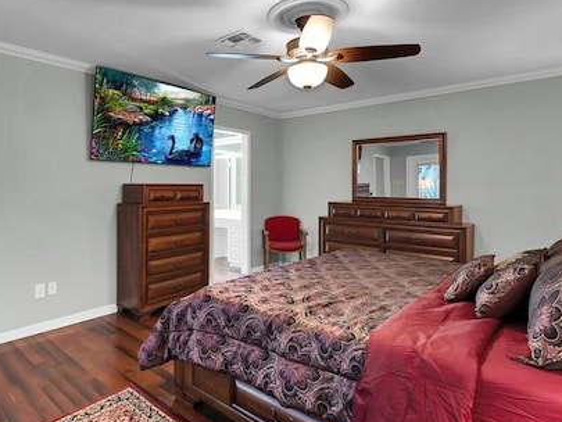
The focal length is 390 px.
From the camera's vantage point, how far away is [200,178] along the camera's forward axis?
15.7ft

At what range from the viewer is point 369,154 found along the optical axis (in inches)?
207

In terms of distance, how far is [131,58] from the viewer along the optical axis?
11.1ft

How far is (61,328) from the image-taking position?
3344mm

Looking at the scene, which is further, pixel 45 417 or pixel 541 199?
pixel 541 199

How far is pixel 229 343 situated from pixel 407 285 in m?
1.21

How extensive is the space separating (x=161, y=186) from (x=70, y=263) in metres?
1.14

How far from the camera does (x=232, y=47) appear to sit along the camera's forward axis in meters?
3.20

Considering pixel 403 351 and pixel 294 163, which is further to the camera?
pixel 294 163

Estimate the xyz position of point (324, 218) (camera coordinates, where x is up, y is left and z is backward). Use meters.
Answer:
(-0.10, -0.54, -5.18)

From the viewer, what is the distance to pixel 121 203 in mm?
3868

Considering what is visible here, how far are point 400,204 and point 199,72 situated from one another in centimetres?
284

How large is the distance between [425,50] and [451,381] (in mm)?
2913

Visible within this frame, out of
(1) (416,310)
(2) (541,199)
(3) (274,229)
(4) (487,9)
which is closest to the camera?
(1) (416,310)

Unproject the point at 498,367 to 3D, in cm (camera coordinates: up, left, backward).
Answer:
(-54, -74, -142)

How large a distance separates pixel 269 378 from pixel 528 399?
96 centimetres

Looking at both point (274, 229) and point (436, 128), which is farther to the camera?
point (274, 229)

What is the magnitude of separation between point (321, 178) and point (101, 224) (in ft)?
10.3

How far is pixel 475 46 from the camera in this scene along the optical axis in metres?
3.41

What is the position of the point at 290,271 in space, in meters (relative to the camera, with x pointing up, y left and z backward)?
(-0.44, -0.06, -2.80)

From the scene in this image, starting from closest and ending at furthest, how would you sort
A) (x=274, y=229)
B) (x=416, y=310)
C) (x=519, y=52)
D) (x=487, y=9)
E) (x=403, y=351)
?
(x=403, y=351) < (x=416, y=310) < (x=487, y=9) < (x=519, y=52) < (x=274, y=229)

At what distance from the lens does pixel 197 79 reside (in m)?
4.11

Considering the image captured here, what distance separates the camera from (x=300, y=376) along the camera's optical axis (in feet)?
5.50
